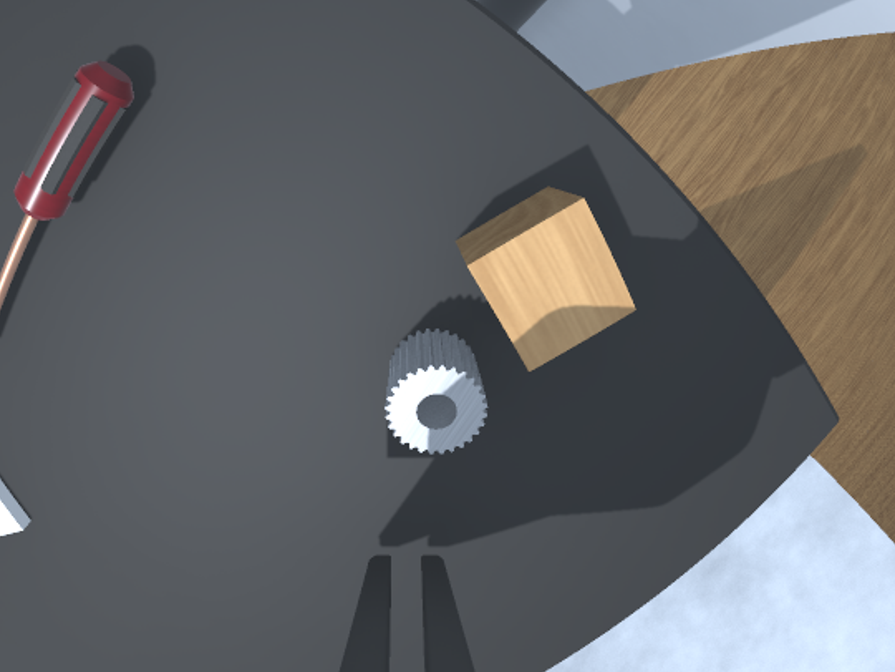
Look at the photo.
Lining up the fingers on the gear means moving them 0.01m right and 0.07m up.
The left/right gap between the gripper fingers and the screwdriver measures 0.08m left.
The range from the camera to the screwdriver is 0.09m.
With the gripper as reference, the cube at (x=547, y=274) sits to the right.
